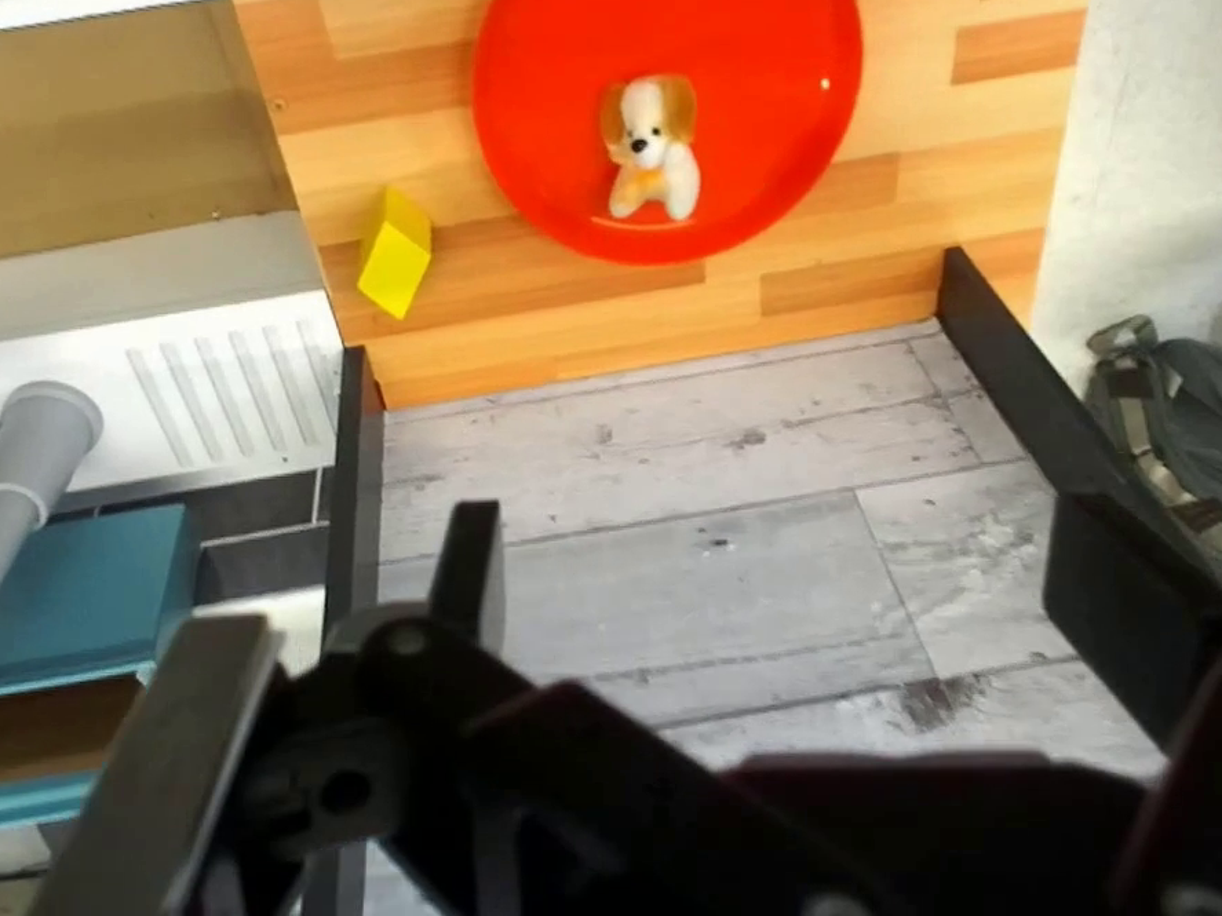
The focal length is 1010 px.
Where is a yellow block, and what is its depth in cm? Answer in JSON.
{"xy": [396, 255], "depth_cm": 48.6}
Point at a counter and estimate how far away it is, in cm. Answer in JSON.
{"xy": [540, 303], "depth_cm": 54.9}
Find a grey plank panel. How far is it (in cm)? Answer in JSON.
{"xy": [719, 572], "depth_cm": 46.2}
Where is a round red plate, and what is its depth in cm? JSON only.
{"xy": [768, 50], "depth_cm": 47.7}
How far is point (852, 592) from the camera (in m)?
0.442
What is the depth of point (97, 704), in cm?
52.6
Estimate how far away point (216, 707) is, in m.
0.100
